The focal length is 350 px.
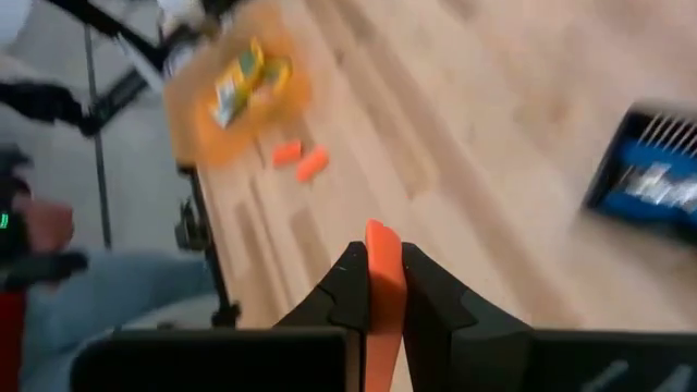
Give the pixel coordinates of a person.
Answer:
[99, 288]

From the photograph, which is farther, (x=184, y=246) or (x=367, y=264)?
(x=184, y=246)

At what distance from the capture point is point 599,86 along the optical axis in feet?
1.276

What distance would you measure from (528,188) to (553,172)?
0.102 feet

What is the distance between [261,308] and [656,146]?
495 mm

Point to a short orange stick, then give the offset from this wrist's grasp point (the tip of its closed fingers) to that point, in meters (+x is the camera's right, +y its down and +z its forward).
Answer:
(378,256), offset (-0.003, -0.003, -0.016)

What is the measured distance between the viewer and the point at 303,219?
1.699 ft

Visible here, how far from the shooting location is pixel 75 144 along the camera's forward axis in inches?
95.33

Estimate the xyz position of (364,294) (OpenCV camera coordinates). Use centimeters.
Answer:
(0.3, 2.0, 7.1)

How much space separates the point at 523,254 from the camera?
38.1 centimetres

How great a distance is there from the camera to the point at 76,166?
234.3cm

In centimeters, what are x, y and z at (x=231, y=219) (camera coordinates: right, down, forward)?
(-19.3, 3.6, 57.9)

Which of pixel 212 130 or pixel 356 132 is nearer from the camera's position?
pixel 356 132

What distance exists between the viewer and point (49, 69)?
108.89 inches

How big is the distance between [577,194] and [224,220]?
1.632 ft

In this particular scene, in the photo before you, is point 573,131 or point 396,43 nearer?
point 573,131

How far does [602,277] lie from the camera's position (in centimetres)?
34.6

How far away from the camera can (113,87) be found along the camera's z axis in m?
0.825

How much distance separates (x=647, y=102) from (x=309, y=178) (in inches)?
16.22
